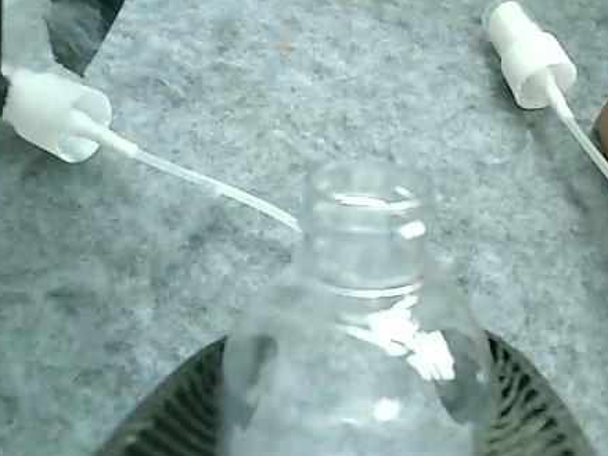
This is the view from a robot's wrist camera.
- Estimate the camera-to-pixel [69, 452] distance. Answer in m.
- 0.164 m
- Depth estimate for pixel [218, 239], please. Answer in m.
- 0.194 m
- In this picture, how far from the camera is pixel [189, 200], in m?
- 0.200 m
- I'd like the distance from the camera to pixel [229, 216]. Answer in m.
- 0.198 m
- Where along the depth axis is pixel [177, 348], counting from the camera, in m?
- 0.177 m
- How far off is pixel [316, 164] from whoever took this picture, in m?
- 0.209 m
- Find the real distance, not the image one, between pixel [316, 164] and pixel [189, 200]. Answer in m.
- 0.043 m
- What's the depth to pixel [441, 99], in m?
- 0.227 m
